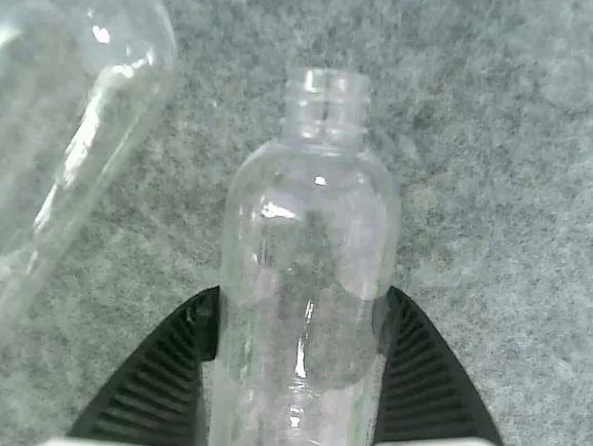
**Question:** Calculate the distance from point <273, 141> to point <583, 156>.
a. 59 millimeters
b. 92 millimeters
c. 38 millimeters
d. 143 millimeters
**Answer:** b

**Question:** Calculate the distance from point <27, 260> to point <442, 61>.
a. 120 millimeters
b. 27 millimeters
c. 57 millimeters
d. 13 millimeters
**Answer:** a

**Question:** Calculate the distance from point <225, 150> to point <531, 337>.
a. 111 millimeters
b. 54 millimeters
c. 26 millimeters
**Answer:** a

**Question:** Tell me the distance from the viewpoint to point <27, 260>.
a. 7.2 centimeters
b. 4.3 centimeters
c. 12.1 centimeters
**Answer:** c

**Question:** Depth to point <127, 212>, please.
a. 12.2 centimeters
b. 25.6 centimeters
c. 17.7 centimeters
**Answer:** a

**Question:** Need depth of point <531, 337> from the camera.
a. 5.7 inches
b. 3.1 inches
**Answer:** a

